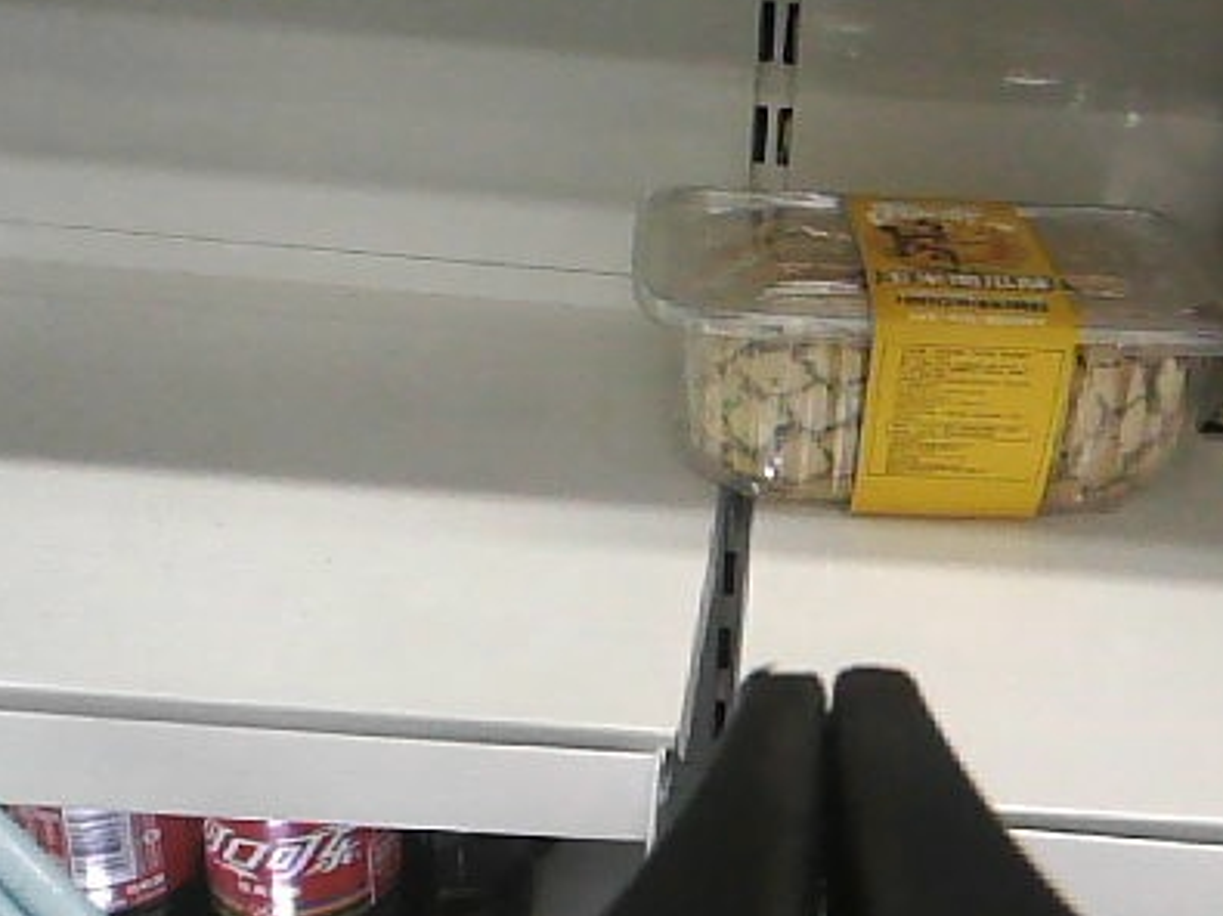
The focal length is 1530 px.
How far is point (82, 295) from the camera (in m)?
0.724
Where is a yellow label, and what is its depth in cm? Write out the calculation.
Pixel: (973, 307)
Opposite edges: (871, 357), (1075, 357)
Size in the image = 1075 − 871 = 204 px
True size ≈ 7.3 cm
Depth = focal length × true size / size in the image = 1530 × 7.3 / 204 = 54.8 cm
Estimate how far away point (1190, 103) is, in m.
0.718
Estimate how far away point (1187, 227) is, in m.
0.684
